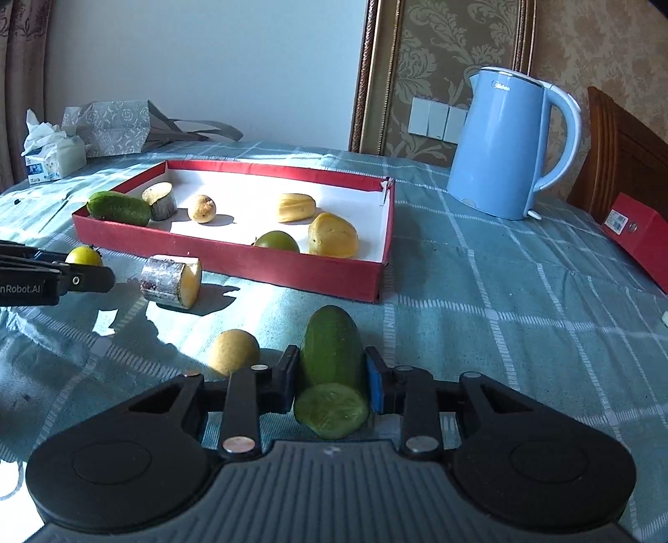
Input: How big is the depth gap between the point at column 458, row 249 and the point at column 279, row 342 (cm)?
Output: 12.0 cm
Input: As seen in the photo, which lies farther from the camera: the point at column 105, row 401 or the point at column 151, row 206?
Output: The point at column 151, row 206
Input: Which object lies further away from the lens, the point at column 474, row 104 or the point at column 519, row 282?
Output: The point at column 474, row 104
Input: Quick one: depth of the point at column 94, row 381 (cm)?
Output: 13.9 cm
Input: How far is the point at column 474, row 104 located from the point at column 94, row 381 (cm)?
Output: 57.0 cm
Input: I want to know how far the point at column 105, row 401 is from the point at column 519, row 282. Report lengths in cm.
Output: 35.7 cm
